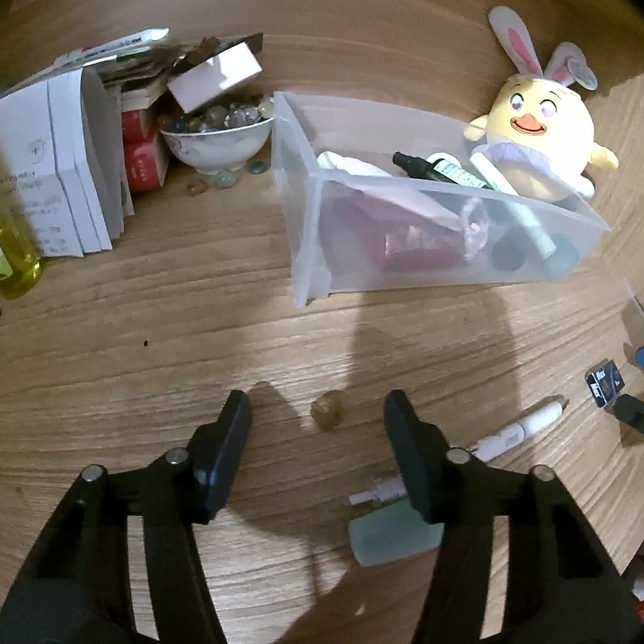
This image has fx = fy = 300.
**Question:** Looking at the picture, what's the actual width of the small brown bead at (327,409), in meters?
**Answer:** About 0.015 m

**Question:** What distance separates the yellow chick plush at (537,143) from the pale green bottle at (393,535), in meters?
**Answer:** About 0.388 m

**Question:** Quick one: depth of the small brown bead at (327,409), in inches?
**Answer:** About 5.2 in

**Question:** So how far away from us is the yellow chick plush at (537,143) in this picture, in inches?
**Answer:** About 9.3 in

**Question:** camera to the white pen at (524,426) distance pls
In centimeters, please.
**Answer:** About 12.0 cm

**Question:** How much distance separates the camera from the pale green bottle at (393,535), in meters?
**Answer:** About 0.088 m

